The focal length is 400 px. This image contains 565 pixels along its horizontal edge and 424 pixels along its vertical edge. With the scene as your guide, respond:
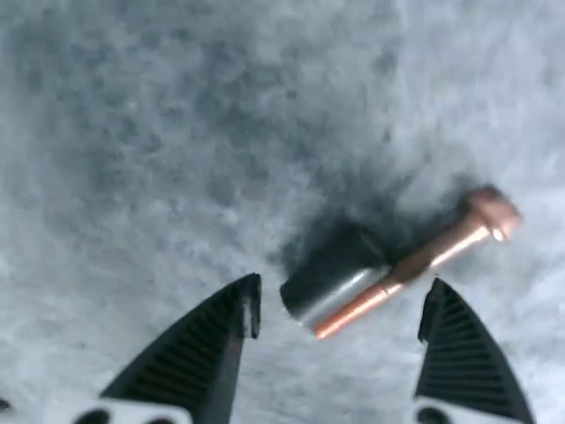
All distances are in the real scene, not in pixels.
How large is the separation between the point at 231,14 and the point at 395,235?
8.2cm

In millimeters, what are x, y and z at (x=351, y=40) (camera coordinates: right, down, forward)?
(16, -49, 113)

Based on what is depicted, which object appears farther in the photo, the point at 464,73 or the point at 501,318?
the point at 501,318

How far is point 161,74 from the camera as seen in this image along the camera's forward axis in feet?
0.39

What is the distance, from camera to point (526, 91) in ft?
0.38

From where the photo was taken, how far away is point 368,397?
0.484 ft

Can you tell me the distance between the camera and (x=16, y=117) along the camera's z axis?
12.4 cm

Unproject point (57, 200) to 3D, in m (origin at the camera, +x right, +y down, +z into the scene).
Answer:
(-0.078, -0.004, 0.132)

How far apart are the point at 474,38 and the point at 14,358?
19.4cm

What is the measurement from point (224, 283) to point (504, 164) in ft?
0.32

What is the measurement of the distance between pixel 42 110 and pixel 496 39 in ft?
0.45

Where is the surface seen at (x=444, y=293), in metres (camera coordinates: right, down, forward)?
(0.044, 0.024, 0.116)

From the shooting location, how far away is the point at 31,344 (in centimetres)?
15.0

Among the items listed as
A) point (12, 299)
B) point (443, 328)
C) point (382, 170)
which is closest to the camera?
point (443, 328)

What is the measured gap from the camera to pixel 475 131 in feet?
0.39

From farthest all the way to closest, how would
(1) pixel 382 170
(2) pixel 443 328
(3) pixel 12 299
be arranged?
1. (3) pixel 12 299
2. (1) pixel 382 170
3. (2) pixel 443 328

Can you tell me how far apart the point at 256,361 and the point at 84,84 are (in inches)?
4.28

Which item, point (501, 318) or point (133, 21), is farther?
point (501, 318)

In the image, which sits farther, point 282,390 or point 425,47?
point 282,390

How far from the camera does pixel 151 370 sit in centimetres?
8.4

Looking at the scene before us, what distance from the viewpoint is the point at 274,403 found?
15.1 cm

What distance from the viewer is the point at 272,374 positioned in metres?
0.15

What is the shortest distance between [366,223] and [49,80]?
107mm
